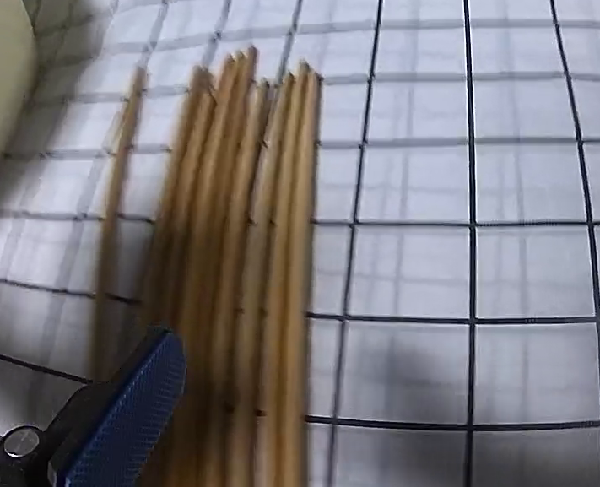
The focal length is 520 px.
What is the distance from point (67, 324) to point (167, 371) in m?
0.14

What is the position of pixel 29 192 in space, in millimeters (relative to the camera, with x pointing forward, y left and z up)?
(268, 156, 25)

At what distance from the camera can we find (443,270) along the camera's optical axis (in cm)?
18.8

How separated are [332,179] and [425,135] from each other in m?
0.04

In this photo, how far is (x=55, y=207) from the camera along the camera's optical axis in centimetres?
25.7

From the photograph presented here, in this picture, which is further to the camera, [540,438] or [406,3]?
[406,3]

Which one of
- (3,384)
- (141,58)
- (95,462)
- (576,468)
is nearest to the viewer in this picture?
(95,462)

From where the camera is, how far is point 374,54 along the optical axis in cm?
24.5

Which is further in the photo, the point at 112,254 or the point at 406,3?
the point at 406,3

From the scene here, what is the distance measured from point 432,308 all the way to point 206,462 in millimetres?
101

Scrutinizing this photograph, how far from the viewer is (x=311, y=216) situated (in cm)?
21.2

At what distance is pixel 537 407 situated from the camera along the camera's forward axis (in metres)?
0.16

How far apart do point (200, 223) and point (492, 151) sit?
128mm

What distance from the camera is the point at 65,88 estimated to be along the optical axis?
0.30 metres

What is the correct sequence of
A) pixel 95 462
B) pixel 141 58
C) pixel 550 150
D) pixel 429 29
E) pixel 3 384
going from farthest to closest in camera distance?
pixel 141 58 > pixel 429 29 > pixel 3 384 > pixel 550 150 > pixel 95 462

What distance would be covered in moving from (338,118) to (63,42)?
230 mm

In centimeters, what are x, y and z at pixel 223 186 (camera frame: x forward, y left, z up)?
(22.9, 3.4, 2.5)

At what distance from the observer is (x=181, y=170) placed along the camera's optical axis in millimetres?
240

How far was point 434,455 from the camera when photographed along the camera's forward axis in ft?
0.53

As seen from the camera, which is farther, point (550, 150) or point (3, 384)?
point (3, 384)

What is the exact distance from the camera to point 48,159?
27.5 cm

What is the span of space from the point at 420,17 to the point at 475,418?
19.7 centimetres

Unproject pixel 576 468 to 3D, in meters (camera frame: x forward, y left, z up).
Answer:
(0.143, -0.088, -0.077)
